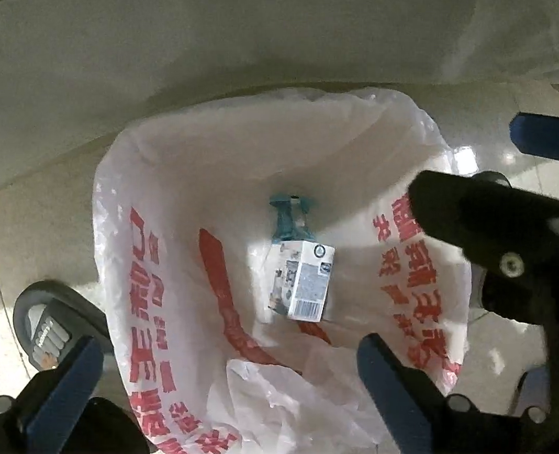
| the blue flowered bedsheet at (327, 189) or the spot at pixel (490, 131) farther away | no blue flowered bedsheet in this image |
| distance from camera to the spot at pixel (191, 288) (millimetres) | 304 |
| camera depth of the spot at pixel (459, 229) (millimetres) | 69 |
